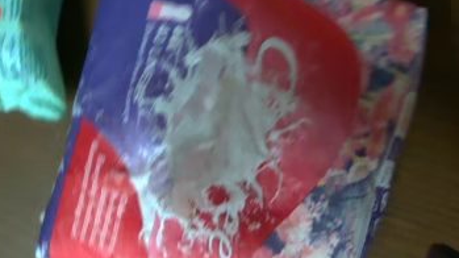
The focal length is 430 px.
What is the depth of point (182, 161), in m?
0.15
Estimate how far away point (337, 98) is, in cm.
14.4
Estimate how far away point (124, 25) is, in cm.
15.9
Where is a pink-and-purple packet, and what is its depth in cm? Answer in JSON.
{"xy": [243, 105], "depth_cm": 14.9}
